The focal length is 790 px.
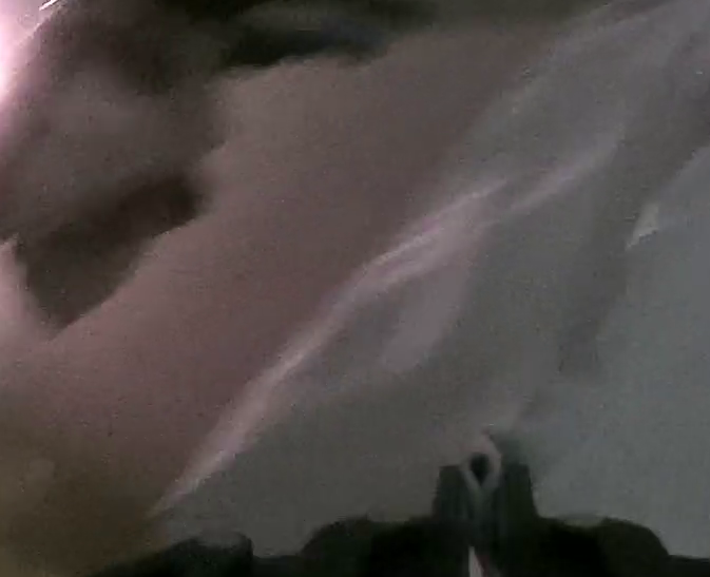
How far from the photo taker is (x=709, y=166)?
337mm

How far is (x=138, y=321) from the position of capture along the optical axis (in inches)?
18.23

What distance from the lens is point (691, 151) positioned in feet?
1.140

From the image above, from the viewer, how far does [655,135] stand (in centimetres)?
36.3
